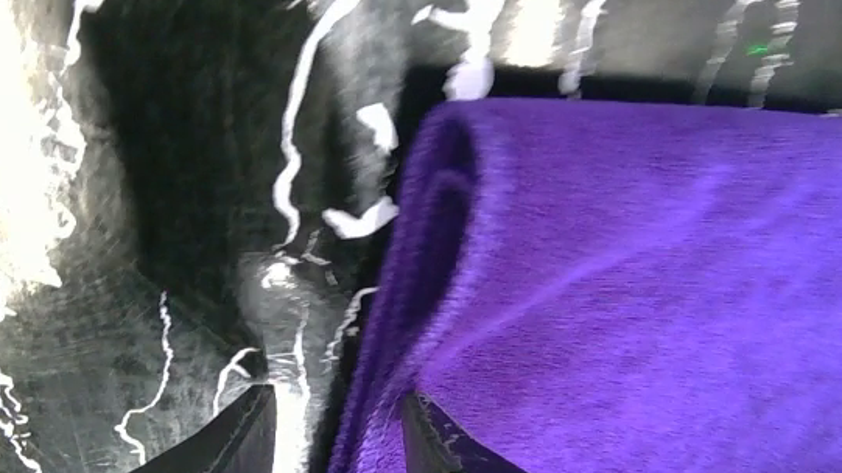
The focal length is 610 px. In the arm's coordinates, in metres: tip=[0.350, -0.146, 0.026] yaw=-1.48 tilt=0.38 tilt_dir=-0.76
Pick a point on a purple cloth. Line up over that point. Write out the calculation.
Purple cloth: at (612, 279)
Where the gripper would land: (326, 372)
Gap right in the image ~ 0.063 m
Gap up in the image ~ 0.030 m
Image right, in the arm's axes = (cos(yaw), sin(yaw)) = (cos(-1.48), sin(-1.48)) = (0.091, -0.996)
Image up, in the arm's axes = (-sin(yaw), cos(yaw)) = (0.996, 0.091)
Move = gap right * image right + gap up * image up = 0.063 * (0.091, -0.996) + 0.030 * (0.996, 0.091) = (0.036, -0.060) m
Goal = tip + move = (0.350, -0.146) + (0.036, -0.060) = (0.386, -0.206) m
Distance to move = sqrt(0.036**2 + (-0.060)**2) = 0.070 m
Lined up before the move (within 0.02 m)? 0.070 >= 0.02, so no
